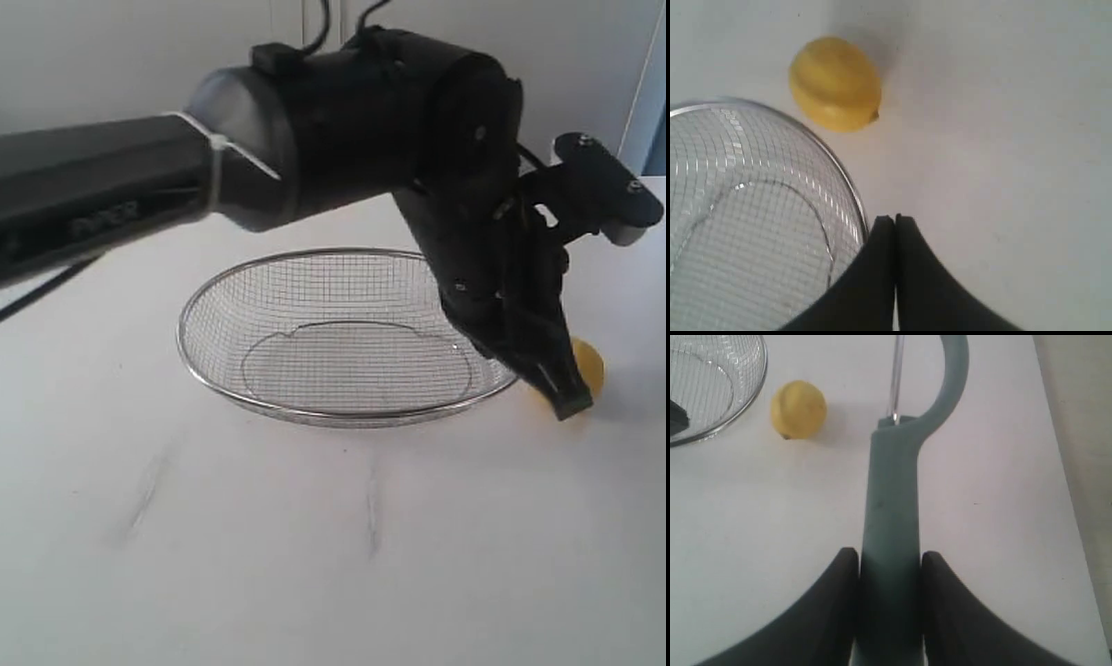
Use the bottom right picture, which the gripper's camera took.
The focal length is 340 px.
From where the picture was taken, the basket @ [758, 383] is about 35 cm away.
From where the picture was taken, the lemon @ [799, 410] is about 35 cm away.
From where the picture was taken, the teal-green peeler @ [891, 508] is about 11 cm away.
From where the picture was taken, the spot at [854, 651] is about 10 cm away.
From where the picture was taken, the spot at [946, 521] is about 39 cm away.
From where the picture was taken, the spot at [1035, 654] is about 7 cm away.
